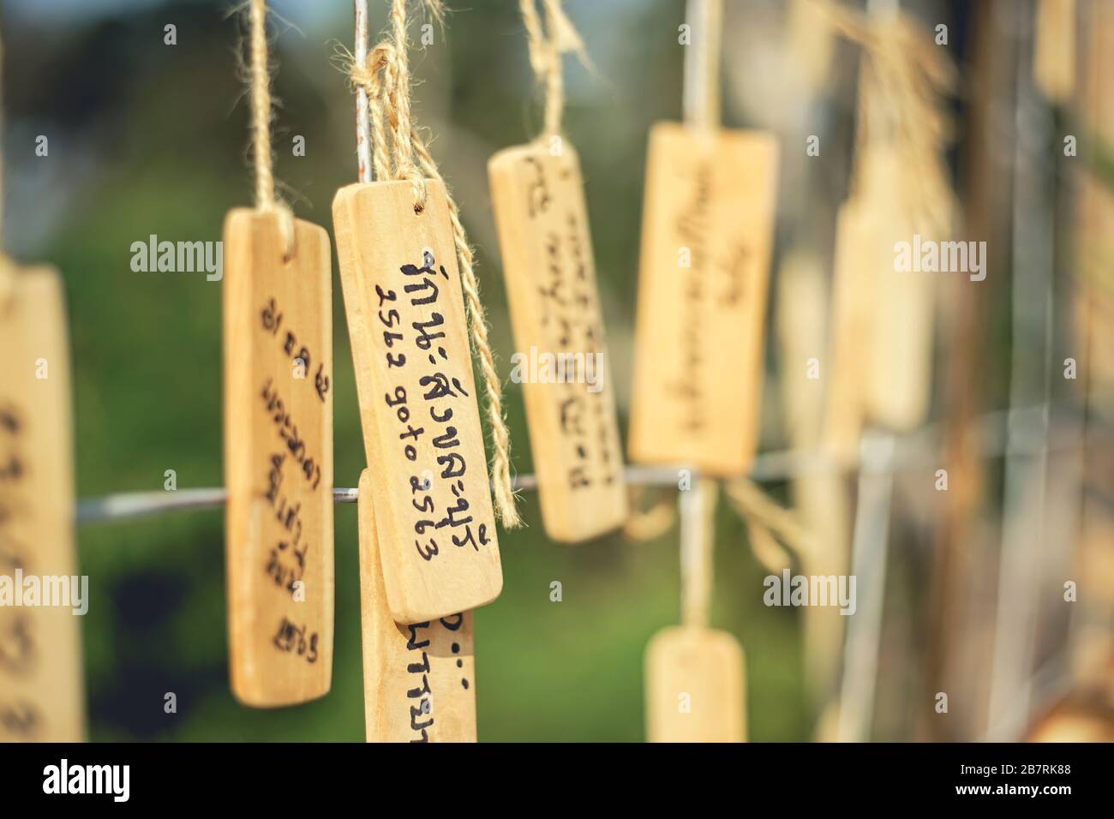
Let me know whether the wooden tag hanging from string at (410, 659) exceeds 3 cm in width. no
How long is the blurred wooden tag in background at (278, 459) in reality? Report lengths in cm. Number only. 8.6
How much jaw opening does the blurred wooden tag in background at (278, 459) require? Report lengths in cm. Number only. 1.9
